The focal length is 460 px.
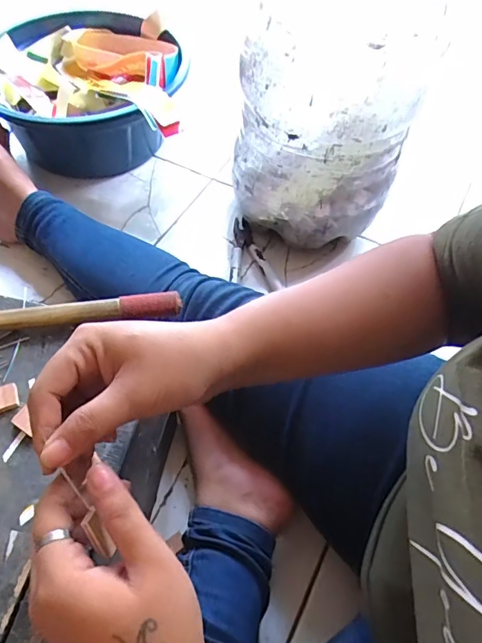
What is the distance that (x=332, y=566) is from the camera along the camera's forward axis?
48.6 cm

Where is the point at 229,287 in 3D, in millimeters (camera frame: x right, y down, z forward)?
(-14, -38, 517)

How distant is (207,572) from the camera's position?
0.419 m

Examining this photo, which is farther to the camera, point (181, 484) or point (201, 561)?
point (181, 484)

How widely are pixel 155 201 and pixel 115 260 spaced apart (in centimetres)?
24.2

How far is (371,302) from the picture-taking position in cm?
31.4

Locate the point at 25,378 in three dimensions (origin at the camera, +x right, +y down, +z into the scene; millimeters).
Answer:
(-176, 46, 364)

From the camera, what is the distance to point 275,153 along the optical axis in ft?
1.997

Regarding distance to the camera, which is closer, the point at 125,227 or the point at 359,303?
the point at 359,303

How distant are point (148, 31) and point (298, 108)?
499 millimetres

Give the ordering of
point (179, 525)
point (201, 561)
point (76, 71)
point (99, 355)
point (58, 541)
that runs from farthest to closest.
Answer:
point (76, 71), point (179, 525), point (201, 561), point (99, 355), point (58, 541)

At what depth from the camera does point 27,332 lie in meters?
0.386

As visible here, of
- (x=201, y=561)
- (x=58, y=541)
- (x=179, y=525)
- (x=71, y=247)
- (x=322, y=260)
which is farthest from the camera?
(x=322, y=260)

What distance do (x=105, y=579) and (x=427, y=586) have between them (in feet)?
0.486

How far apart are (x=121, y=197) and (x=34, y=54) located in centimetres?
34.1

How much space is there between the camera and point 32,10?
147.1cm

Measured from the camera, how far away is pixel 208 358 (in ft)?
0.834

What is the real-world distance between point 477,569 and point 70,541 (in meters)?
0.177

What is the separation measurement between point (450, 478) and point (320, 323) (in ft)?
0.374

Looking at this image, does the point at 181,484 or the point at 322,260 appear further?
the point at 322,260

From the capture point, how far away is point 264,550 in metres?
0.447

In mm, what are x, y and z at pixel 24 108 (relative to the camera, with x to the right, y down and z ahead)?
(-386, -379, 804)

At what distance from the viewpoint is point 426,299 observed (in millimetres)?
326
